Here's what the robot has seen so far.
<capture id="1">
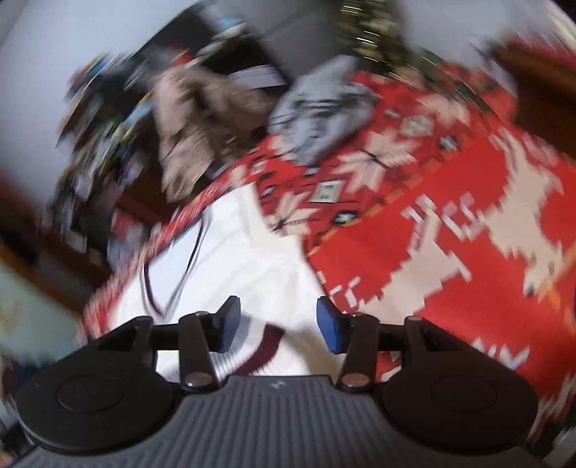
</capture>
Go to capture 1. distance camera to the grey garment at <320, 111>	30.2 cm
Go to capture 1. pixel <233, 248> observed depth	31.2 cm
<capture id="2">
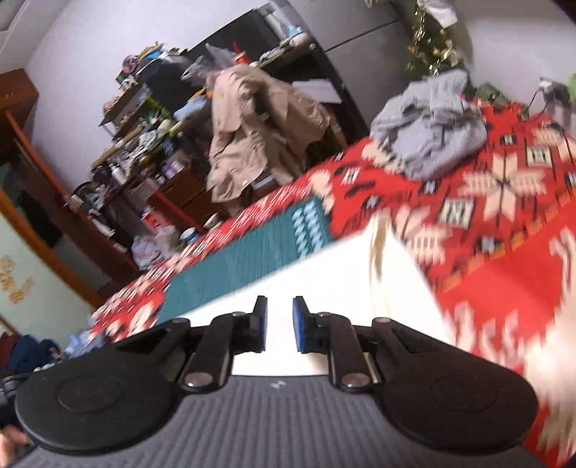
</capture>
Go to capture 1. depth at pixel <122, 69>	132.7 cm
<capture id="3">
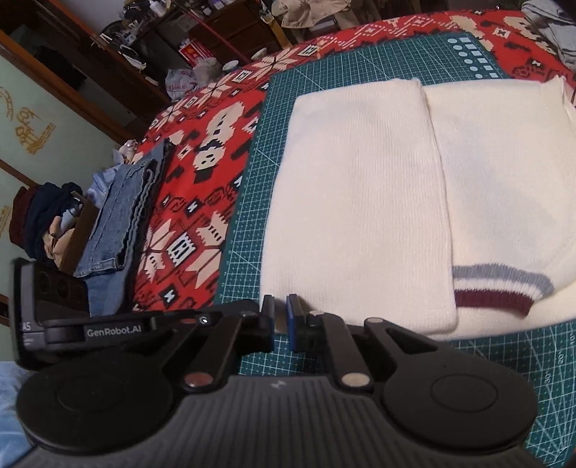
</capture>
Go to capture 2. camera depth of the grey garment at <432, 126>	22.2 cm
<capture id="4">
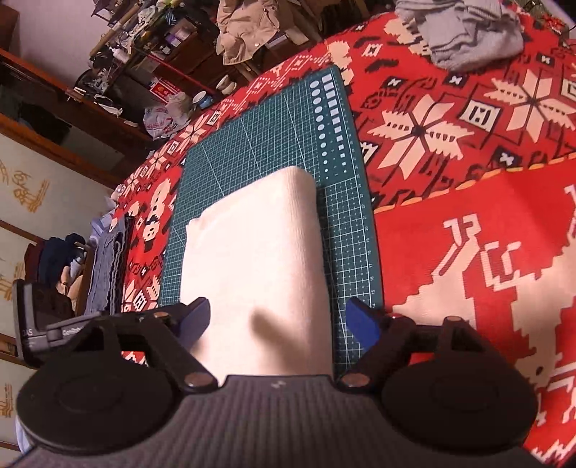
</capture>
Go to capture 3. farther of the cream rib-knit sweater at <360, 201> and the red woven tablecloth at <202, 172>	The red woven tablecloth
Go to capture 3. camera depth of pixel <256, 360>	18.4 cm
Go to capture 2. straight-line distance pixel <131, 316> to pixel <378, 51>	158.2 cm
